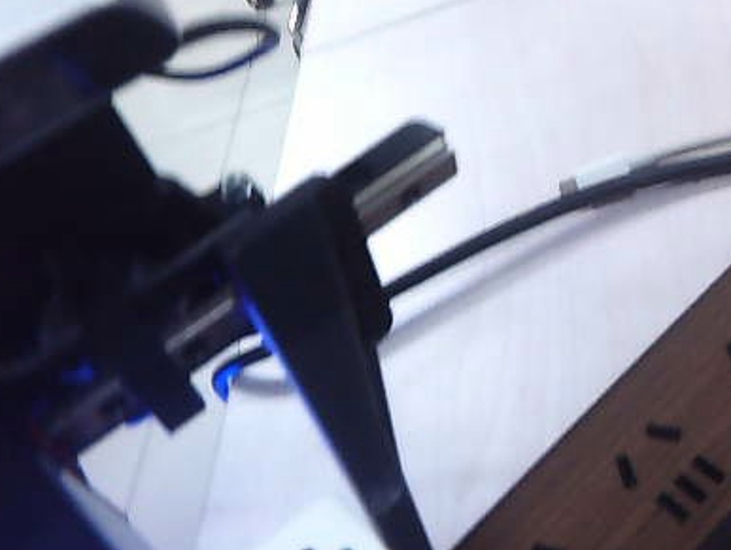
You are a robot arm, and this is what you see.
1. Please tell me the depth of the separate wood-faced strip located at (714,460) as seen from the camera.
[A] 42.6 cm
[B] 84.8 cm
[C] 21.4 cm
C
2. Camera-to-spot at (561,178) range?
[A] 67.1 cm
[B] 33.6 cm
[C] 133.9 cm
B
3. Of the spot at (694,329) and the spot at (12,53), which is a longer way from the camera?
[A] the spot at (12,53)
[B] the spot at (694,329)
B
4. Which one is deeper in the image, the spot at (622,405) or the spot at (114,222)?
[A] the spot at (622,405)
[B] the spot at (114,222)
A
